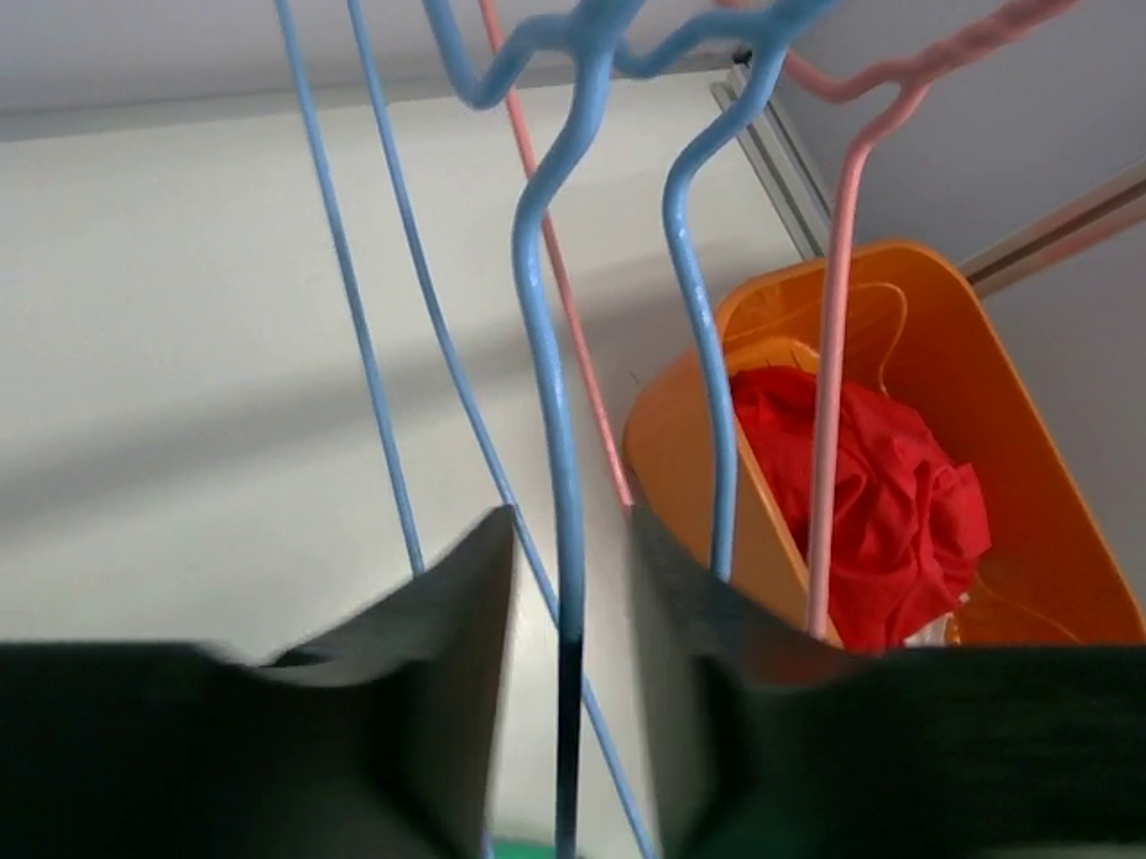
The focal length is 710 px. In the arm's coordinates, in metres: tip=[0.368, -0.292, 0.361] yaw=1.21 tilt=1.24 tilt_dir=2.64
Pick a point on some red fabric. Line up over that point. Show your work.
Red fabric: pixel (908, 537)
Spot straight below the gripper: (374, 629)
Offset right in the picture ≈ 0.300 m
Offset up in the picture ≈ 0.052 m
Picture right, in the arm's axes = (cos(yaw), sin(yaw)) = (cos(1.21), sin(1.21)) = (0.353, 0.936)
Picture up, in the arm's axes = (-sin(yaw), cos(yaw)) = (-0.936, 0.353)
Move = offset right × picture right + offset up × picture up = 0.300 × (0.353, 0.936) + 0.052 × (-0.936, 0.353) = (0.057, 0.299) m
Goal = tip + move = (0.368, -0.292) + (0.057, 0.299) = (0.425, 0.007) m
Length of the move = √(0.057² + 0.299²) = 0.304 m
Lined up to begin with (within 0.02 m)? 0.304 ≥ 0.02, so no
